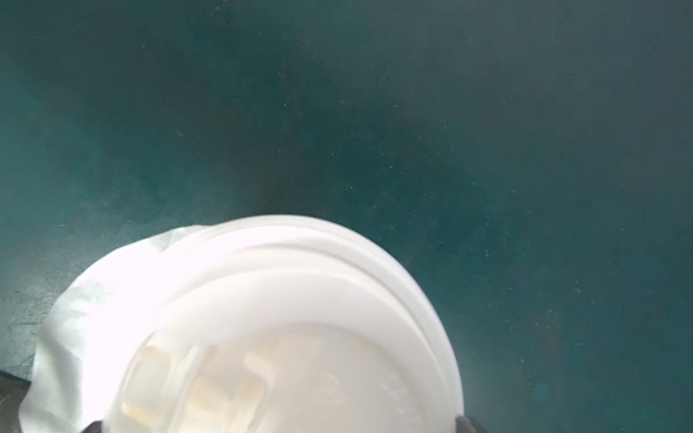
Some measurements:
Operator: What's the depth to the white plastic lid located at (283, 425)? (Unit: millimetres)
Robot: 89
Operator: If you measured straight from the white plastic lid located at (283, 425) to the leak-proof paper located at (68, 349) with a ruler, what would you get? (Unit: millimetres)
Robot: 63
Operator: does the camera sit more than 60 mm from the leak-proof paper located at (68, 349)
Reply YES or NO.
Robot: YES
